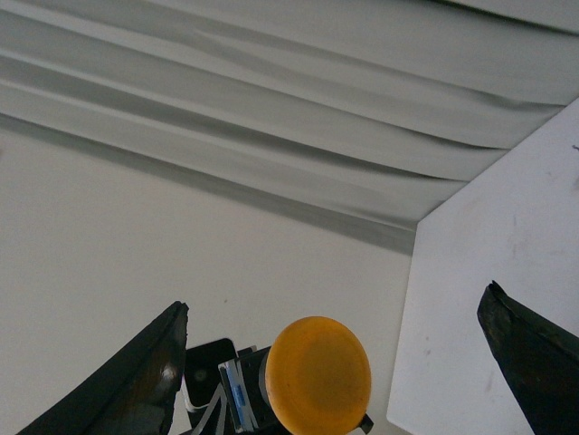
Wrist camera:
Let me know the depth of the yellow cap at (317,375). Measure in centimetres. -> 10.2 centimetres.
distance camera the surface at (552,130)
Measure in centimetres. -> Roughly 50.2 centimetres.
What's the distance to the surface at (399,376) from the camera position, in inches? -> Maybe 31.3 inches.
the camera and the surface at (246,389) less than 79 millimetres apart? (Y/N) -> N
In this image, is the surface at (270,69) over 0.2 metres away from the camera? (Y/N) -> Y
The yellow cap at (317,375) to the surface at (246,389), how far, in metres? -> I'd say 0.042 metres.
